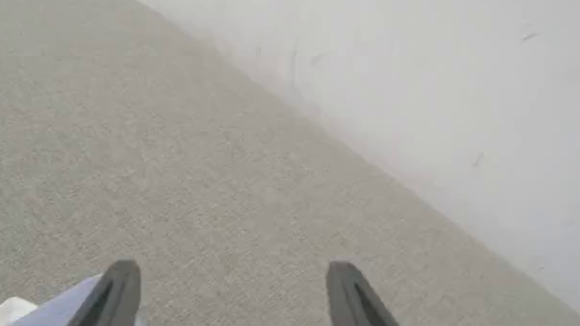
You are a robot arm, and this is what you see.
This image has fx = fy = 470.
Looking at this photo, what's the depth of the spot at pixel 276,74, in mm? 669 mm
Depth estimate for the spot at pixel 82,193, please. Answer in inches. 12.1 in
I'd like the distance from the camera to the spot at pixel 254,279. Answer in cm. 29.9 cm
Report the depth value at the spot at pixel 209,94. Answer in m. 0.465 m
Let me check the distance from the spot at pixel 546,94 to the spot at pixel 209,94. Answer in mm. 315 mm
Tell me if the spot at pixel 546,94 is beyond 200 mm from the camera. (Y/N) Y
